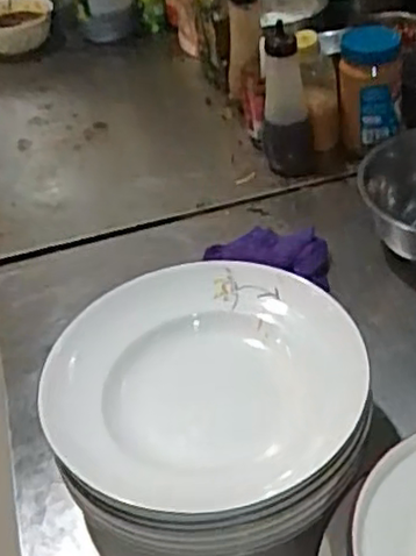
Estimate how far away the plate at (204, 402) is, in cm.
69.7
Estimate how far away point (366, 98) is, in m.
1.046
